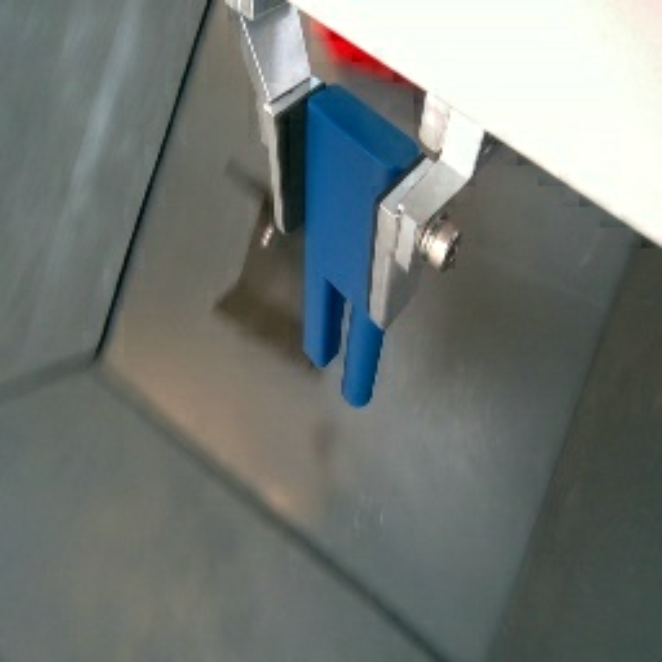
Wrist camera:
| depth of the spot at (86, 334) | 50.5 centimeters |
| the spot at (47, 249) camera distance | 47.9 centimeters |
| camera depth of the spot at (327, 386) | 39.3 centimeters |
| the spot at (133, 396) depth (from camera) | 48.6 centimeters |
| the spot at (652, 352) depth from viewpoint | 26.8 centimeters |
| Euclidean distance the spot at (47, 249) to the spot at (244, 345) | 26.3 centimeters |
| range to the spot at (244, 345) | 43.4 centimeters |
